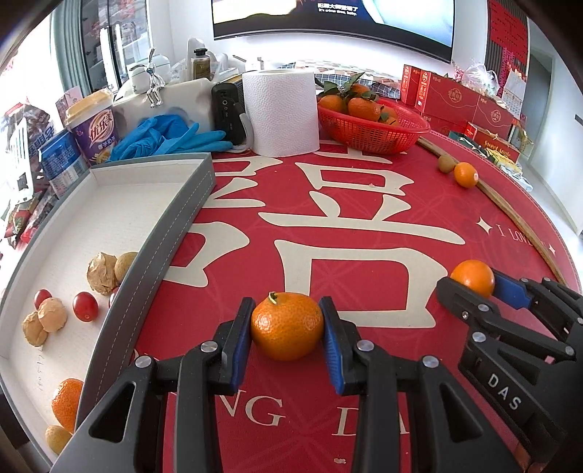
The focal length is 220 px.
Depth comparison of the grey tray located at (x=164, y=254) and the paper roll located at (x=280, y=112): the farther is the paper roll.
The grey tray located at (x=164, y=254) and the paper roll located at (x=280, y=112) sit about 18 cm from each other.
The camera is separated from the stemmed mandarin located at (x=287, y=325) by 9 cm.
